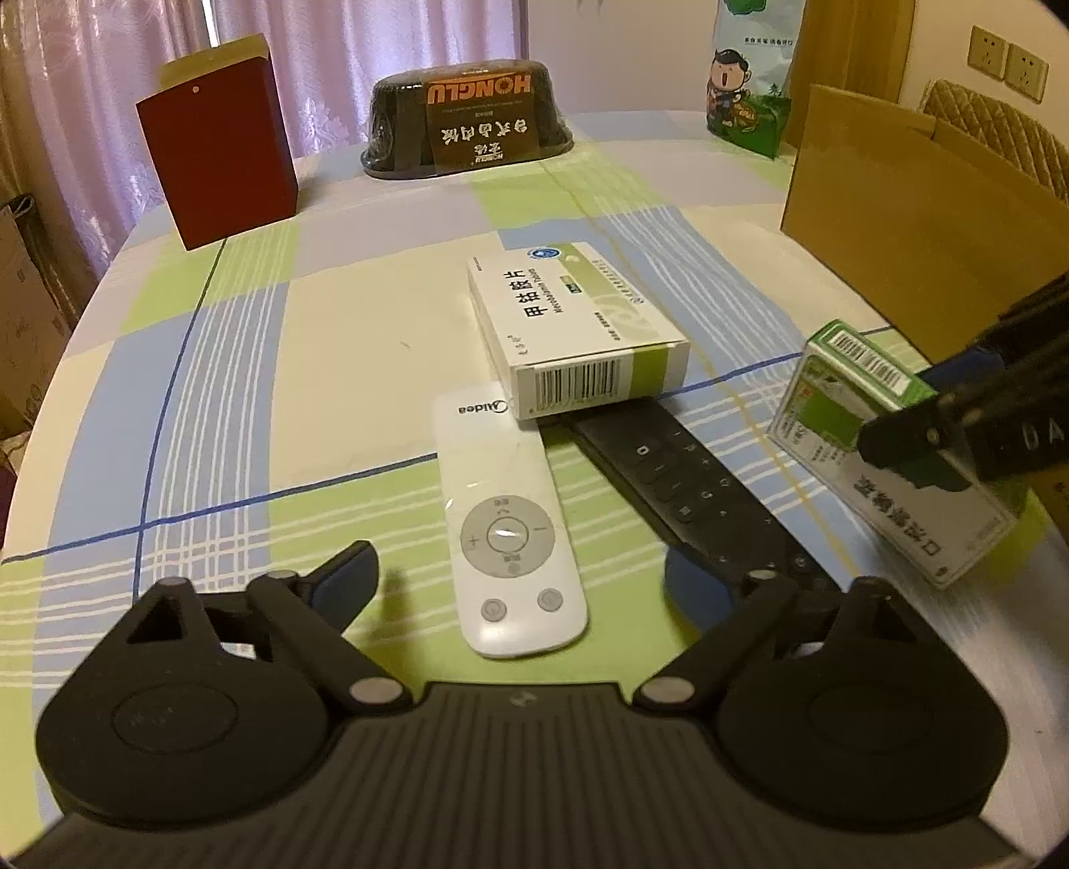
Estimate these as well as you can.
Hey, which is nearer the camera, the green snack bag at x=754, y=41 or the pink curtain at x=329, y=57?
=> The green snack bag sits closer.
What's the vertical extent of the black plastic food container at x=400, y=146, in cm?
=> It's 8.6 cm tall.
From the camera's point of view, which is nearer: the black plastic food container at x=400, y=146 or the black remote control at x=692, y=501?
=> It looks like the black remote control is nearer.
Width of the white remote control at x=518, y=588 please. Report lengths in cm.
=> Best guess: 4.0 cm.
